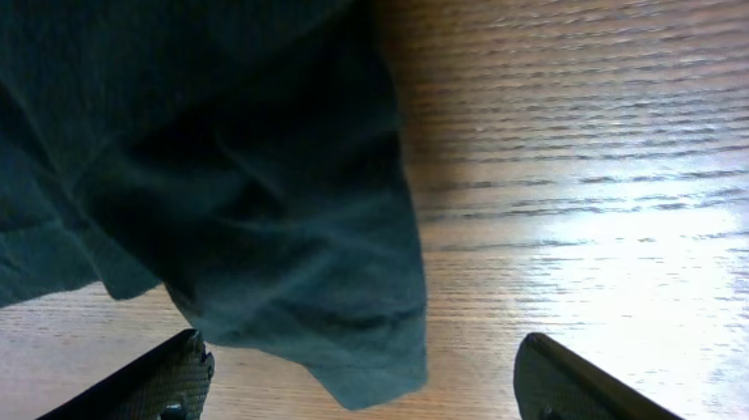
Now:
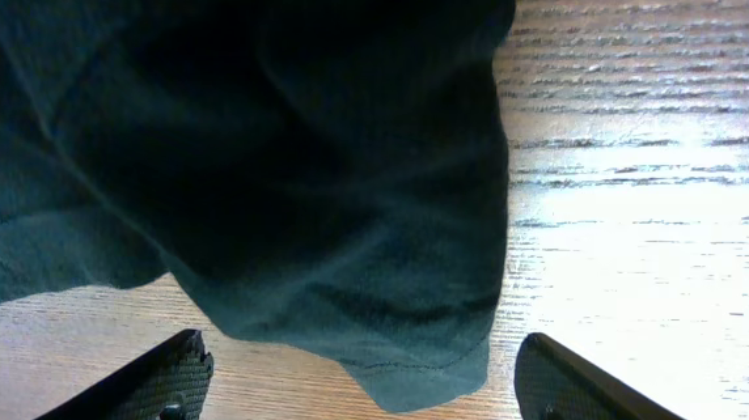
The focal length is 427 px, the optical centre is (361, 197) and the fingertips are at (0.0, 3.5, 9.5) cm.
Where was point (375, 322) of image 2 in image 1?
[324, 329]
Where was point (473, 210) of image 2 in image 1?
[390, 241]
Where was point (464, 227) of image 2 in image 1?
[387, 253]
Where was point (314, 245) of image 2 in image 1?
[271, 269]
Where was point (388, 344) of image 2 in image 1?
[336, 348]
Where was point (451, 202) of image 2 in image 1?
[372, 235]
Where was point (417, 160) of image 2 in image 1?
[344, 204]
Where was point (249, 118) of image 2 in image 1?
[213, 180]
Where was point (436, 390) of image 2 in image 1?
[383, 389]
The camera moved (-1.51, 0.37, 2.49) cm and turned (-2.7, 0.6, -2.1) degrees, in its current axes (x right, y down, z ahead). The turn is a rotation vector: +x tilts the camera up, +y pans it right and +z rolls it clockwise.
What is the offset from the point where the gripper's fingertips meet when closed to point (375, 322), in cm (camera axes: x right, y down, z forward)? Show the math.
Same point in image 1: (324, 329)
Lens distortion: small
With the camera's turn undone = (324, 329) rotated by (2.7, -0.6, 2.1) degrees = (316, 306)
Disparity in x = 316 - 375 = -59 px
Pixels from centre = 316 - 361 = -45 px
Depth = (focal length * move right - pixels from centre * move ahead) / disparity = (427 * (-1.51) - (-45) * 2.49) / (-59) = (-644.77 - (-112.05)) / (-59) = -532.72 / (-59) = 9.0 cm
Right of the camera = (x - centre x) * depth / focal length = (375 - 361) * 9.0 / 427 = 0.3 cm
Down from the camera = (y - centre y) * depth / focal length = (322 - 197) * 9.0 / 427 = 2.6 cm
From the fingertips = (right, down, depth) - fingertips = (0.3, 2.6, 9.0) - (0.0, 3.5, 9.5) = (0.3, -0.9, -0.5) cm
Is that point where the fingertips would close? yes
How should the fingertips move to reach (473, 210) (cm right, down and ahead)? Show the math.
Same point in image 1: (390, 241)
Lens distortion: small
With the camera's turn undone = (390, 241) rotated by (2.7, -0.6, 2.1) degrees = (384, 222)
Disparity in x = 384 - 473 = -89 px
Pixels from centre = 384 - 361 = 23 px
Depth = (focal length * move right - pixels from centre * move ahead) / disparity = (427 * (-1.51) - 23 * 2.49) / (-89) = (-644.77 - 57.27) / (-89) = -702.04 / (-89) = 7.9 cm
Right of the camera = (x - centre x) * depth / focal length = (473 - 361) * 7.9 / 427 = 2.1 cm
Down from the camera = (y - centre y) * depth / focal length = (210 - 197) * 7.9 / 427 = 0.2 cm
From the fingertips = (right, down, depth) - fingertips = (2.1, 0.2, 7.9) - (0.0, 3.5, 9.5) = (2.1, -3.3, -1.6) cm
Is that point where the fingertips would close? no
